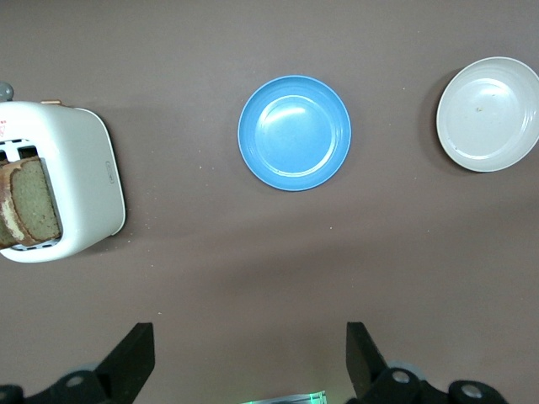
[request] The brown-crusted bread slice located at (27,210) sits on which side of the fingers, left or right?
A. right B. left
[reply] B
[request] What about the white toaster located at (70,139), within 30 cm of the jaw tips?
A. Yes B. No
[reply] B
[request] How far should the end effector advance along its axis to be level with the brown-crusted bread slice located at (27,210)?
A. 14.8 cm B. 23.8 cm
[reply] B
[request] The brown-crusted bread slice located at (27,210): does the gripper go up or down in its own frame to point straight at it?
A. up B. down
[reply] A
